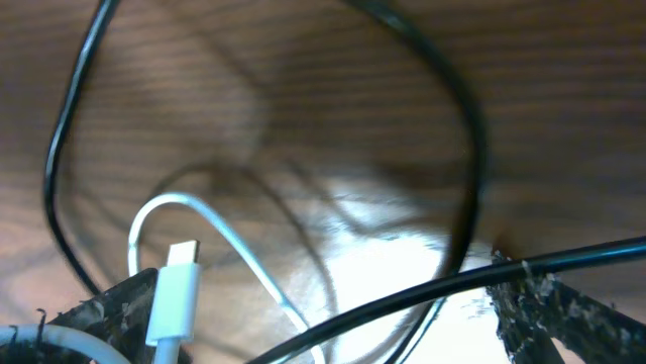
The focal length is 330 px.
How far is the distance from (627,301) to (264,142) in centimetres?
11.1

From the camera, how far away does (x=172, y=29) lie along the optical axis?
104 mm

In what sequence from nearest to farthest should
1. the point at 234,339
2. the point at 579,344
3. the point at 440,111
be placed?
the point at 579,344 → the point at 440,111 → the point at 234,339

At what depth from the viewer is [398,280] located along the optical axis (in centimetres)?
10.6

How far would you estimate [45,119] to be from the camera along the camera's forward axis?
0.134m

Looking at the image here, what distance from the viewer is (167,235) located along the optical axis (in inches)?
5.18

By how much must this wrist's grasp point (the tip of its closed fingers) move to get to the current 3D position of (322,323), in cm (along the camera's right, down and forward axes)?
(0.1, 1.7, 2.3)

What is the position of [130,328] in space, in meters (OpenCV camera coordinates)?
(-0.047, 0.036, 0.080)

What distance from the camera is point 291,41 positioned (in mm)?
94

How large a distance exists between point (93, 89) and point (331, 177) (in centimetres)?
9.6

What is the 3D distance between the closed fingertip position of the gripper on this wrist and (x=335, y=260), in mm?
19

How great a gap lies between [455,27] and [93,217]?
0.156 meters

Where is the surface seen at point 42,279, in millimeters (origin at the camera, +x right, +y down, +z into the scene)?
(-144, 51, 169)

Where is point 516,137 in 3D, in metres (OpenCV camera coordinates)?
(0.051, -0.011, 0.084)

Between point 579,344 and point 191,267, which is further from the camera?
point 191,267

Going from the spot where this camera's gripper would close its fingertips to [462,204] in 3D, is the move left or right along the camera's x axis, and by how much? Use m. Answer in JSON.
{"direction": "right", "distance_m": 0.041}

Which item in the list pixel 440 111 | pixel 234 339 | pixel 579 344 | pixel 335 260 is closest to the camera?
pixel 579 344

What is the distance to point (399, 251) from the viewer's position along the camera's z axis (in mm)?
103

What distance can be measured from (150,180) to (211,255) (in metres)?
0.037

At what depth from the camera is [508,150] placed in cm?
8.5

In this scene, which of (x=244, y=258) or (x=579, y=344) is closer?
(x=579, y=344)

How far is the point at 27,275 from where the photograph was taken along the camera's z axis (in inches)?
6.76

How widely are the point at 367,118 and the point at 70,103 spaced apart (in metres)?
0.117

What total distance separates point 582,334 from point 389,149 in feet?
0.194

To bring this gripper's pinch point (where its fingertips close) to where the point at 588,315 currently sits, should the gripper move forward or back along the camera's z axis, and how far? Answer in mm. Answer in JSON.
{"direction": "back", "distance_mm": 29}

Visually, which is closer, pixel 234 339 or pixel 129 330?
pixel 129 330

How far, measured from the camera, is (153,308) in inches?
3.40
